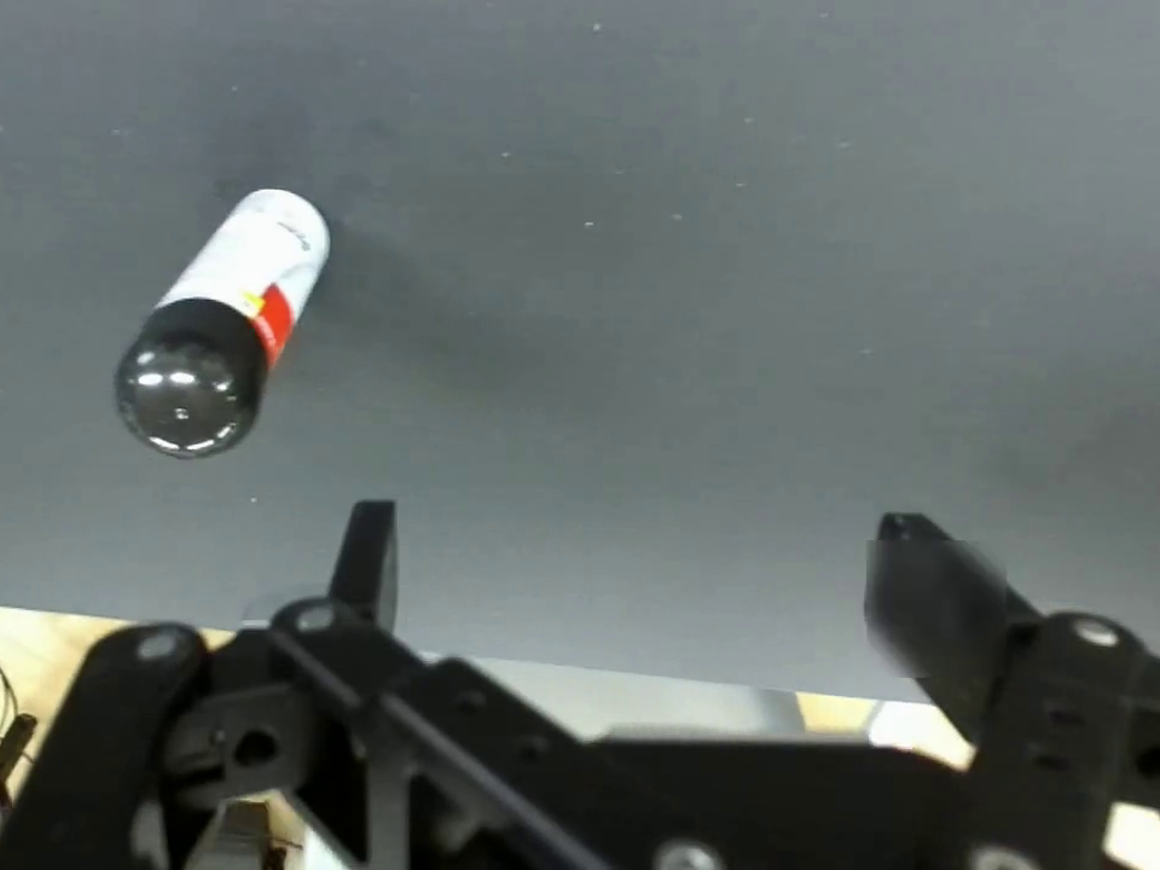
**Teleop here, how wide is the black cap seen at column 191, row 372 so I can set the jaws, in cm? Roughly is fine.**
5 centimetres.

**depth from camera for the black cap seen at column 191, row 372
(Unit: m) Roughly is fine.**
0.32 metres.

